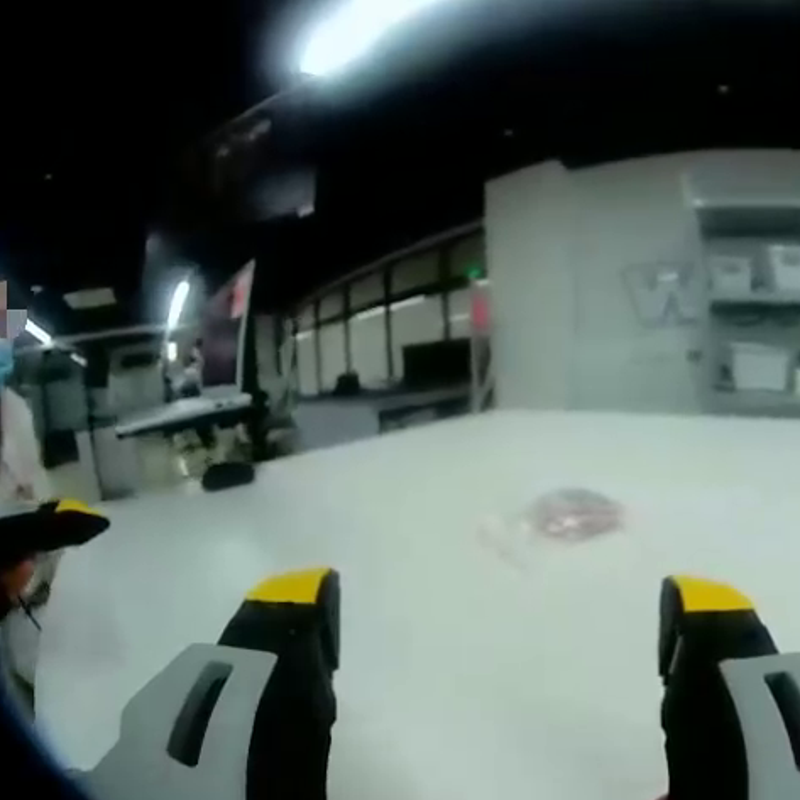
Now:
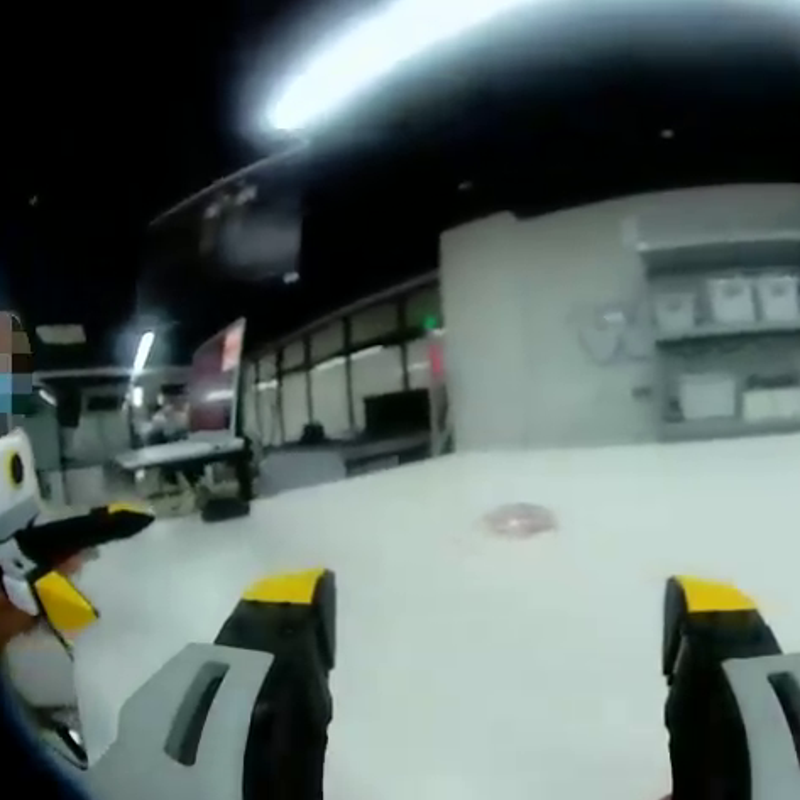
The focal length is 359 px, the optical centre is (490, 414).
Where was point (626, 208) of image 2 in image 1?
[680, 165]
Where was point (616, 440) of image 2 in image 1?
[662, 404]
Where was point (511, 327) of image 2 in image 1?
[559, 280]
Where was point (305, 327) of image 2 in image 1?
[344, 276]
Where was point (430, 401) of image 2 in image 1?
[471, 353]
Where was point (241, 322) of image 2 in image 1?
[250, 265]
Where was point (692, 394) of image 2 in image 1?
[744, 364]
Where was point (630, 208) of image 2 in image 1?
[684, 165]
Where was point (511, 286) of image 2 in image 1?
[559, 238]
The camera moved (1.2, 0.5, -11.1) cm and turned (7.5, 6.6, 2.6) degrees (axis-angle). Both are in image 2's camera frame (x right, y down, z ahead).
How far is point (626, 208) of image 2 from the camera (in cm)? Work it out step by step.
Match in image 1: (680, 165)
Lens distortion: too large to triangulate
Estimated depth ≈ 302.3 cm
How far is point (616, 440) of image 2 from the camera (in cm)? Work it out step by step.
Match in image 1: (662, 404)
Lens distortion: too large to triangulate
Estimated depth ≈ 321.0 cm
